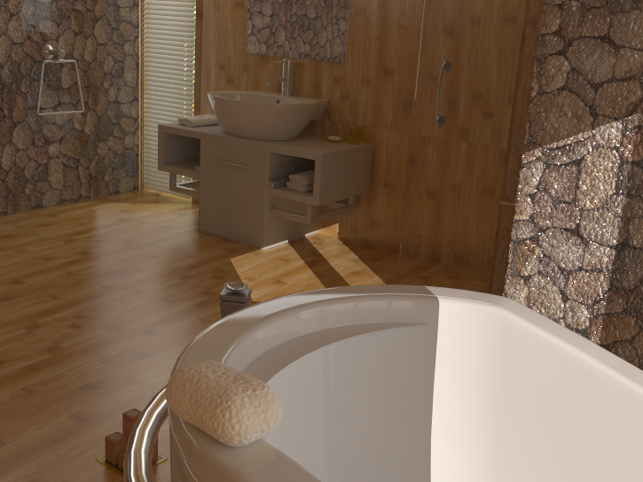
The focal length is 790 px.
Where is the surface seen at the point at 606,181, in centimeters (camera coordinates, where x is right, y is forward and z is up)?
(87, 241, 18)

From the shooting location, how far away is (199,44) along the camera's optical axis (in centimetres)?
485

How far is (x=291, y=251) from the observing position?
4.23 metres

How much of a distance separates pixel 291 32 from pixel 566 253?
2.47 meters

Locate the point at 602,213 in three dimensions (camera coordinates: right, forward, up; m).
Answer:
(0.87, 2.43, 0.09)

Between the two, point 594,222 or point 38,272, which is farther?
point 38,272

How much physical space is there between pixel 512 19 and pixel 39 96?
2.64 m

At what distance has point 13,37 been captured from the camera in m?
4.33

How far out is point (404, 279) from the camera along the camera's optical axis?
3459mm

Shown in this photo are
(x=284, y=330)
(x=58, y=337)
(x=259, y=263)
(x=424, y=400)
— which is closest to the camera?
(x=284, y=330)

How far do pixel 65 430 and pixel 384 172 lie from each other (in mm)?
2435

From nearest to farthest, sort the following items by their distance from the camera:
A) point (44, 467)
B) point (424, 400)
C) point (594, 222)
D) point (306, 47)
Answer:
point (424, 400) → point (44, 467) → point (594, 222) → point (306, 47)

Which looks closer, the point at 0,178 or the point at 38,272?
the point at 38,272

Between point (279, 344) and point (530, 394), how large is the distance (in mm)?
512

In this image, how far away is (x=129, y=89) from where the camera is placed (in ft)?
16.7

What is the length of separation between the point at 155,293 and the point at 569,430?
2298 millimetres

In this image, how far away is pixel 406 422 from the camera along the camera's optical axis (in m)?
1.63

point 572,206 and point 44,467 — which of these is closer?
point 44,467

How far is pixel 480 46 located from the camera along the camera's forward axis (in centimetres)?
325

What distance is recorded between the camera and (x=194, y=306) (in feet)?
11.0

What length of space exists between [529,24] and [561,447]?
4.66 feet

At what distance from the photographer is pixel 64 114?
4711 millimetres

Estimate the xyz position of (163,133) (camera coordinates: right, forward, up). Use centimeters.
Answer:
(-90, 449, 62)
